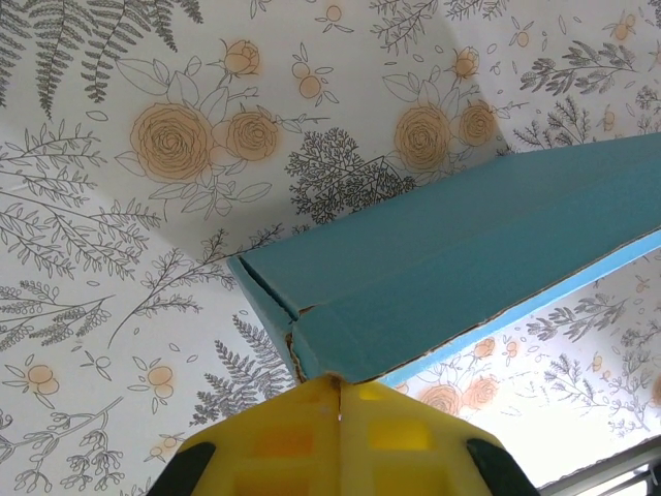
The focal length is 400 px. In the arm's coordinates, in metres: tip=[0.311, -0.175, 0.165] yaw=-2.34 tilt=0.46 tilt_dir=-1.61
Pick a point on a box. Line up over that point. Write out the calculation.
Box: pixel (368, 297)
Spot straight below the gripper: (323, 371)
Error right in the image ≈ 0.019 m
Error up in the image ≈ 0.015 m
Image right, in the arm's axes = (cos(yaw), sin(yaw)) = (cos(-2.34), sin(-2.34)) = (-0.696, -0.718)
Image up, in the arm's axes = (-sin(yaw), cos(yaw)) = (0.718, -0.696)
Move = error right · image right + error up · image up = 0.019 · (-0.696, -0.718) + 0.015 · (0.718, -0.696) = (-0.002, -0.024) m
Target = tip + move = (0.311, -0.175) + (-0.002, -0.024) = (0.309, -0.199) m
Distance to move = √((-0.002)² + (-0.024)²) = 0.024 m
Already lined up (within 0.02 m)? 0.024 ≥ 0.02, so no
